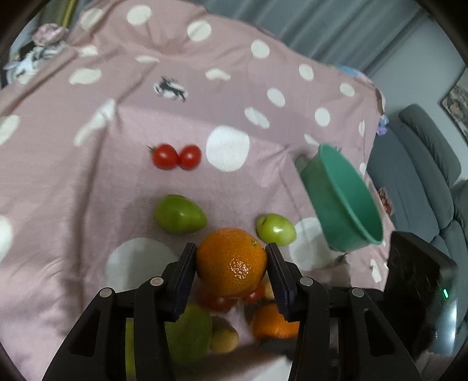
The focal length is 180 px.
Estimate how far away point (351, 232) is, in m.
0.203
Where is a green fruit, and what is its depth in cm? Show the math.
Pixel: (177, 214)
Endpoints: (161, 200), (196, 231)
Size in the image = √((196 − 161)² + (231 − 200)²) = 47 px
True size ≈ 4.1 cm
Depth = focal length × true size ÷ size in the image = 180 × 4.1 ÷ 47 = 15.7 cm
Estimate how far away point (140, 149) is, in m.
0.185
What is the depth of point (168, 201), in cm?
14.7
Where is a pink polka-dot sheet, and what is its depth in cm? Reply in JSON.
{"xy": [143, 73], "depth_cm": 27.1}
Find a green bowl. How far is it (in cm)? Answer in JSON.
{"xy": [345, 208], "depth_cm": 19.5}
